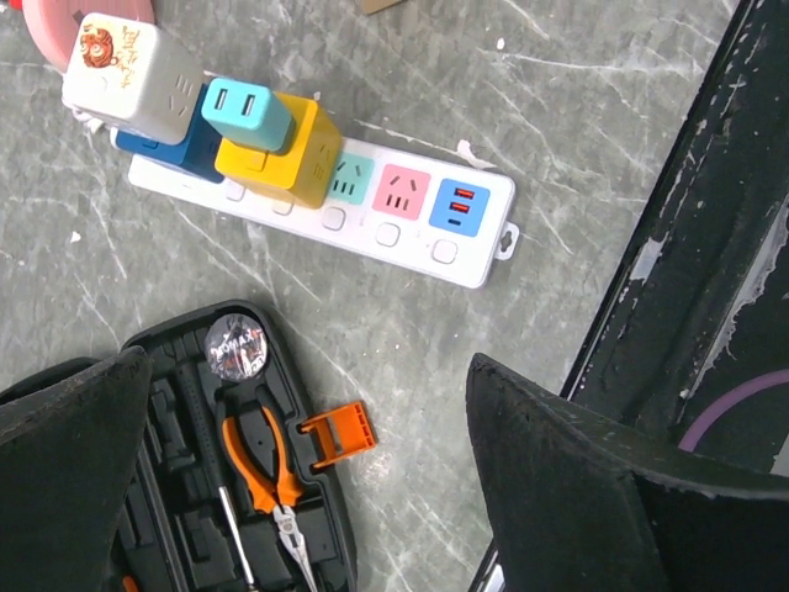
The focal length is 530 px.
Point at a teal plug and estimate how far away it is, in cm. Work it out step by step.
Pixel: (242, 114)
Edges: (202, 103), (292, 125)
Span in the image = √((292 − 202)² + (125 − 103)²) = 93 px
Actual span ≈ 5.4 cm
Distance = focal length × actual span / span in the image = 530 × 5.4 / 93 = 30.8 cm
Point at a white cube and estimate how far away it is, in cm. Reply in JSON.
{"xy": [131, 75], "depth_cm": 30.5}
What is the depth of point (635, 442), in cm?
8.7
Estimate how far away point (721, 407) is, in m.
0.296
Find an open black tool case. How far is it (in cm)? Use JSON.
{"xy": [190, 492], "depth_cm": 44.4}
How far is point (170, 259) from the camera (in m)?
0.465
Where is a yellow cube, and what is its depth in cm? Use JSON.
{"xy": [294, 153], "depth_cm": 33.5}
